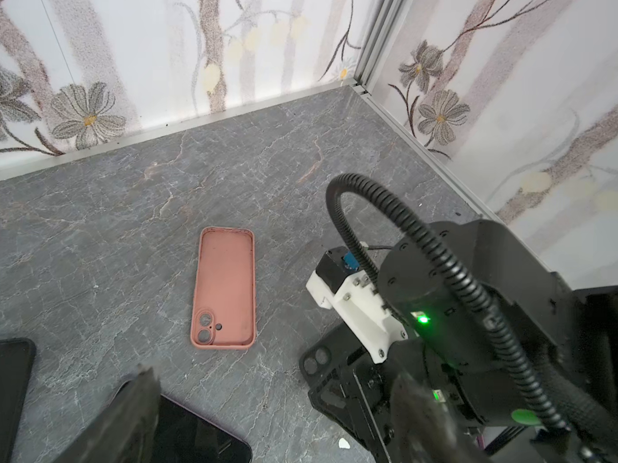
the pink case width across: 7.6 cm
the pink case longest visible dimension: 15.0 cm
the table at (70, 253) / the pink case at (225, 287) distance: 19.6 cm
